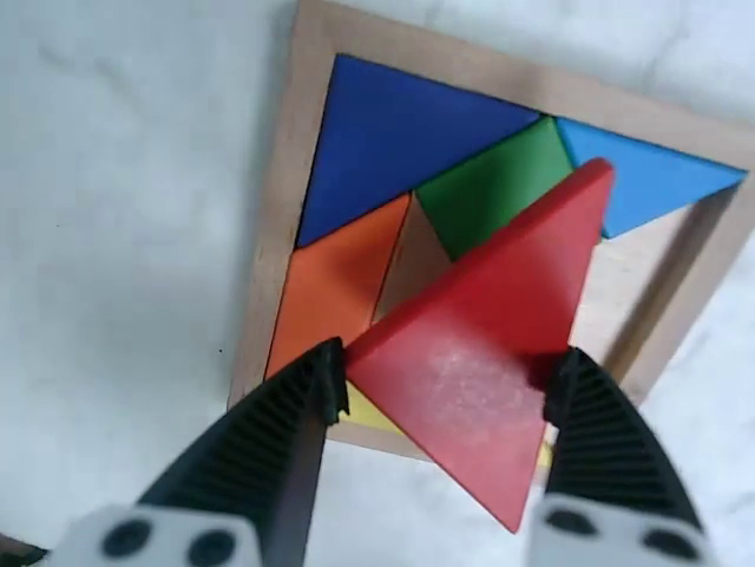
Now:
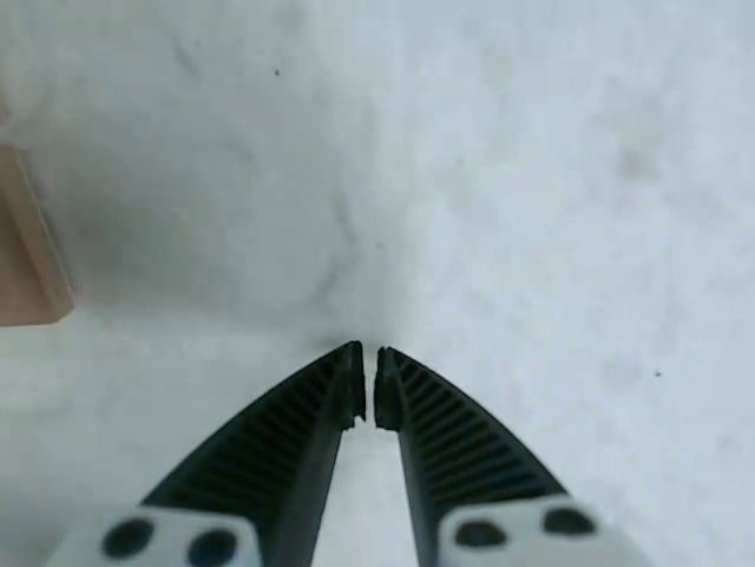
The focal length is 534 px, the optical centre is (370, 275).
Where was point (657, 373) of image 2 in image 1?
out of view
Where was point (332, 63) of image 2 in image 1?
out of view
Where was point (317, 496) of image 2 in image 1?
on the gripper
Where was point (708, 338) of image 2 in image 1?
out of view
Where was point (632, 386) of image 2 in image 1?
out of view
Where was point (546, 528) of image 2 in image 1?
on the gripper
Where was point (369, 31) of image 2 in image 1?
out of view
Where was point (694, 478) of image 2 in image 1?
out of view
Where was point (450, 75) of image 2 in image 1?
out of view
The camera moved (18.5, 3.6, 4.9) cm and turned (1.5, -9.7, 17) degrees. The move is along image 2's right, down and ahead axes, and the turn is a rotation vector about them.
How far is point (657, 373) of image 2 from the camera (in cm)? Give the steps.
Same point in image 1: out of view, so can't triangulate
Depth ≈ 13.0 cm
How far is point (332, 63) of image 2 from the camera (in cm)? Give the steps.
Same point in image 1: out of view, so can't triangulate
Depth ≈ 10.2 cm
